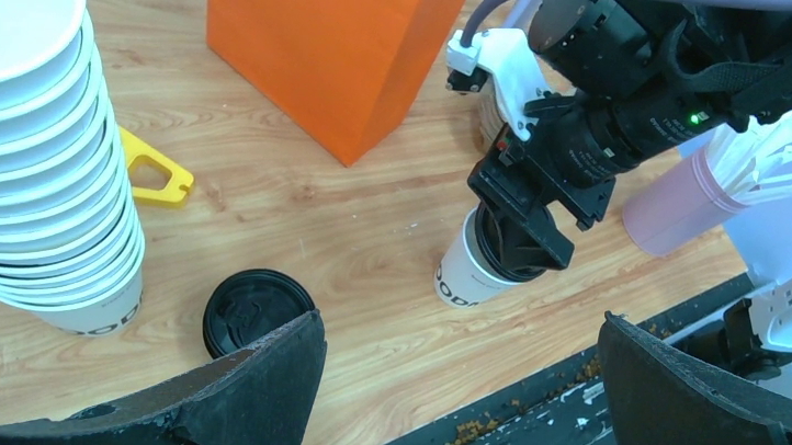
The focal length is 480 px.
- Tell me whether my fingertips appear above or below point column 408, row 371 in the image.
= Above.
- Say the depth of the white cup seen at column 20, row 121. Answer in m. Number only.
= 0.161
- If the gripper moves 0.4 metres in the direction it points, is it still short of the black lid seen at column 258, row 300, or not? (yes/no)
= No.
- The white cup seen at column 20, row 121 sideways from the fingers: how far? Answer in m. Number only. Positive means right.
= -0.152
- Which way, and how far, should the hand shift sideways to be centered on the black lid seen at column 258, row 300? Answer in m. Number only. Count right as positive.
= -0.181
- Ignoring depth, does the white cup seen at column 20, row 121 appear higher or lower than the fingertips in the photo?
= Higher.
